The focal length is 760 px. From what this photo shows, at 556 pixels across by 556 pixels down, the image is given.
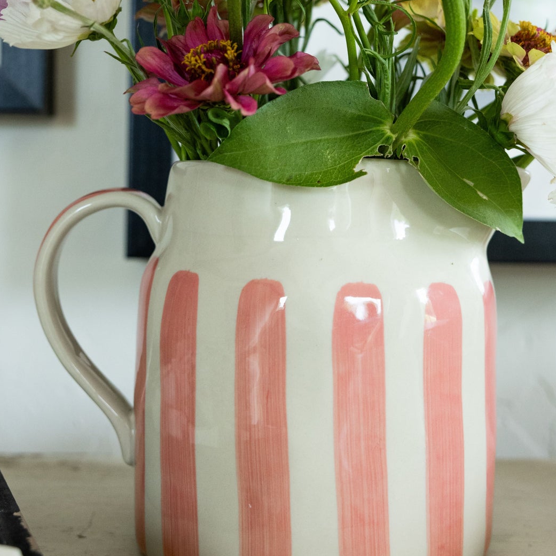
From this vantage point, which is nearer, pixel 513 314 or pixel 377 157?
pixel 377 157

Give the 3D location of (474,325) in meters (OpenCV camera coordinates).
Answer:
(0.09, 0.02, 0.36)

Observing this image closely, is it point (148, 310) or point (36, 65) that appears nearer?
point (148, 310)

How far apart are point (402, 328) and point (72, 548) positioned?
218mm

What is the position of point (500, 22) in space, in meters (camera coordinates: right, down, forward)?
(0.11, -0.12, 0.36)

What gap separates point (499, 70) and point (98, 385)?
274 millimetres

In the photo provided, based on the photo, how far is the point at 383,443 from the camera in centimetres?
33

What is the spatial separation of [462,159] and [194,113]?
0.40 feet

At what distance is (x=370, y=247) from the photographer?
331 mm

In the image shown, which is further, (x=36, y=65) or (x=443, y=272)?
(x=36, y=65)

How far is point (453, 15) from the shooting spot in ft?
0.96

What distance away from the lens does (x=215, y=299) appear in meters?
0.34

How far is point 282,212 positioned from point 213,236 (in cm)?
3

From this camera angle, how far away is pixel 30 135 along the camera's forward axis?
567mm

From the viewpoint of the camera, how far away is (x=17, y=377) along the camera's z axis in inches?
23.1

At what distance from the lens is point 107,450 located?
59 centimetres

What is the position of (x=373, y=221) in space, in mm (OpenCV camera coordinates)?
(42, -25, 332)

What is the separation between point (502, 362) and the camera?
0.59m

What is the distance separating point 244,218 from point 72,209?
0.11m

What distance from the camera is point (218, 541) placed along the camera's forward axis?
1.14ft

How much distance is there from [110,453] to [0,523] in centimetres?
30
